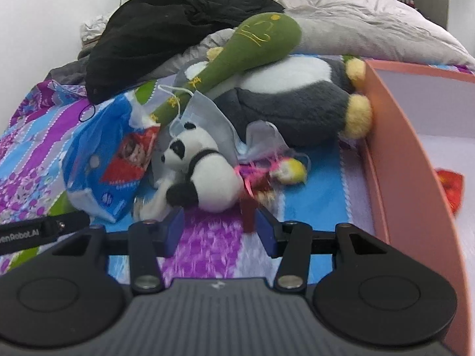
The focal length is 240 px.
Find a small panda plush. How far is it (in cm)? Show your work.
Pixel: (212, 186)
Opposite edges: (165, 196), (222, 155)
Span in the image = sqrt((222 - 165)^2 + (196 - 155)^2) = 70 px
Physical span ≈ 7.5 cm
Distance from the camera = focal length * physical span / span in the image = 240 * 7.5 / 70 = 25.7 cm
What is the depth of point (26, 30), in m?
1.021
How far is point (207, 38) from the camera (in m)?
0.540
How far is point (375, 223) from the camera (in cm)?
21.2
